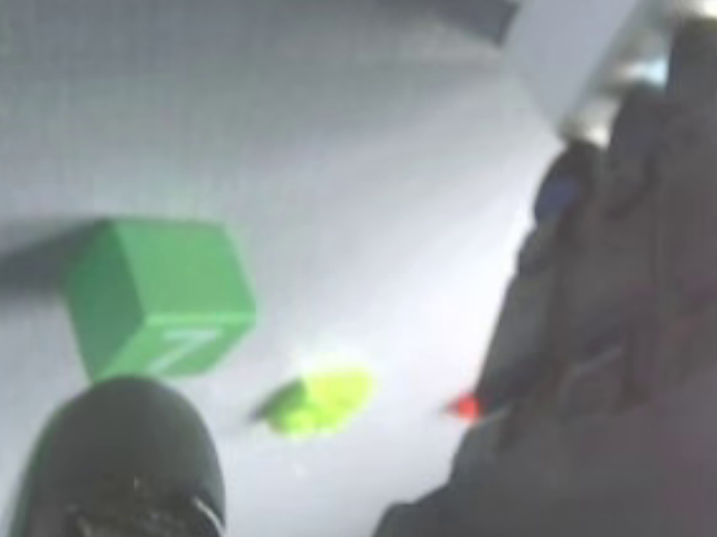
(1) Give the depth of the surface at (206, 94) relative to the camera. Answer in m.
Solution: 0.216 meters
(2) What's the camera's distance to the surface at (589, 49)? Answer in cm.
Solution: 19.3 centimeters
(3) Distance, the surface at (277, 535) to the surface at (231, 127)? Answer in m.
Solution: 0.461 meters
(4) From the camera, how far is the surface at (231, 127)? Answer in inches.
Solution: 9.1 inches
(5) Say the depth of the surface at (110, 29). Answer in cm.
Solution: 19.1 centimeters
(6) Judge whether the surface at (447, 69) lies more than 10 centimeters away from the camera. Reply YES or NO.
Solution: YES
